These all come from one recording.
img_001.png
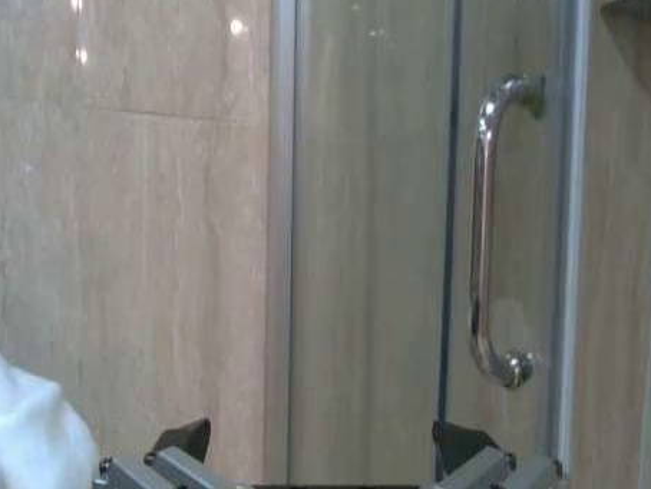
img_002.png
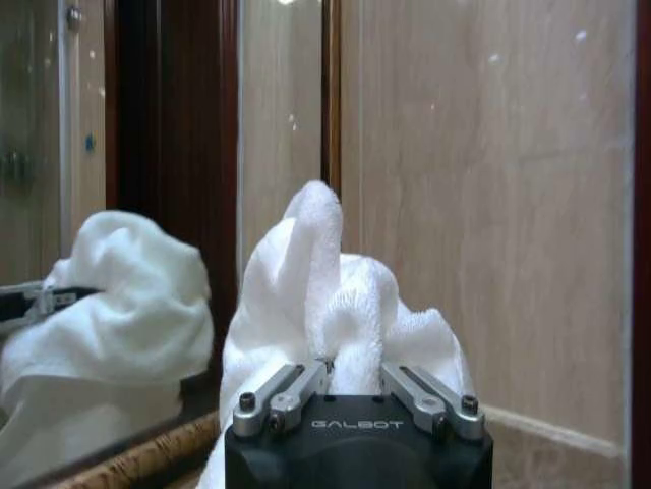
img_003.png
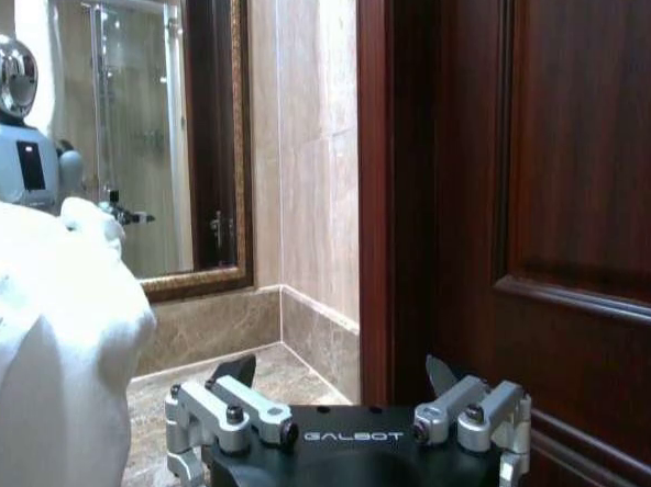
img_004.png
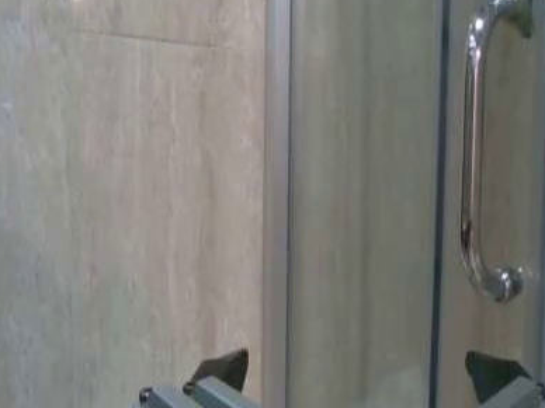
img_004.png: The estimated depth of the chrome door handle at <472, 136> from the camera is 28.4 centimeters.
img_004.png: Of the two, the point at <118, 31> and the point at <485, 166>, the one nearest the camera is the point at <485, 166>.
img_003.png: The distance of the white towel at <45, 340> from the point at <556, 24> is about 61.9 centimeters.
